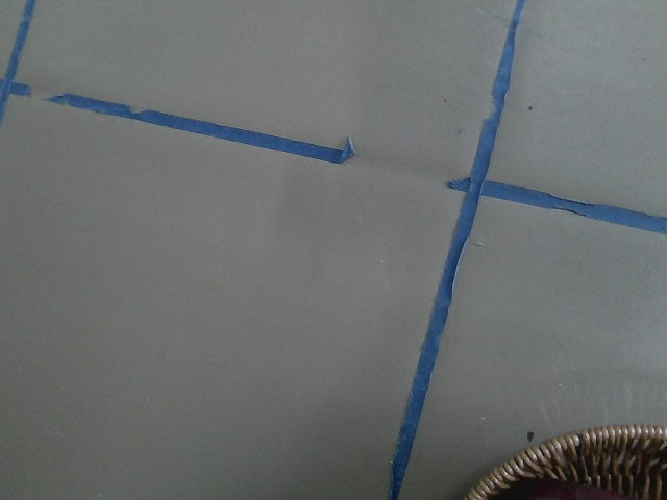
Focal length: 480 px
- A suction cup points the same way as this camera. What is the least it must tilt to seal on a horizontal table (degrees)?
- 13°
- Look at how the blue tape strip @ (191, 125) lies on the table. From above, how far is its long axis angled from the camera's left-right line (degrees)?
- 13°
